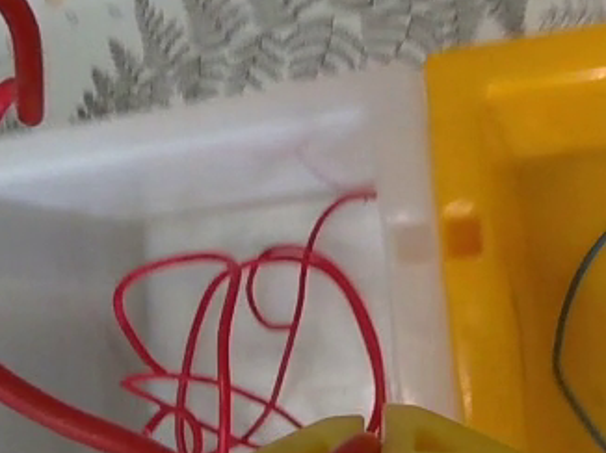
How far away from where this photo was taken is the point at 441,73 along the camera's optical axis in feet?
0.420

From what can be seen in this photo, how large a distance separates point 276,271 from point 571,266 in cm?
8.6

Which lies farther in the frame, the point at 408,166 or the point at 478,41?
the point at 478,41

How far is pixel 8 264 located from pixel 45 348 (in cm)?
2.5

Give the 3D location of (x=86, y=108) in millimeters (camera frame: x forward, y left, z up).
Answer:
(258, 75, 42)

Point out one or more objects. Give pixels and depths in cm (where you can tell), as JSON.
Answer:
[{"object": "white bin", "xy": [93, 192], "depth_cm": 18.1}, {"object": "thin red wire", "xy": [242, 340]}, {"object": "yellow bin", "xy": [502, 155]}]

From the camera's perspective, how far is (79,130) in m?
0.158

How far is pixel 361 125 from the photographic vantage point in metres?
0.137

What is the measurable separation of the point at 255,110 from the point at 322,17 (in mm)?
96

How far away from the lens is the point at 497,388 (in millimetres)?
120

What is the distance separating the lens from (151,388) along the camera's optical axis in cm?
23.2

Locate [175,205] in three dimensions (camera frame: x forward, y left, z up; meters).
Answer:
(0.213, 0.036, 0.006)

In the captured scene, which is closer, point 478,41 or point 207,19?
point 478,41

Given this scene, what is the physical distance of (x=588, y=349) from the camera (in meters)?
0.184

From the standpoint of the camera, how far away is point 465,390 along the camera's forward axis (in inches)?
4.82

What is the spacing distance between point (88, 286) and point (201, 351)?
0.040 m

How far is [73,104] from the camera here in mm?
260

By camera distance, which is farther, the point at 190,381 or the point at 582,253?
the point at 190,381
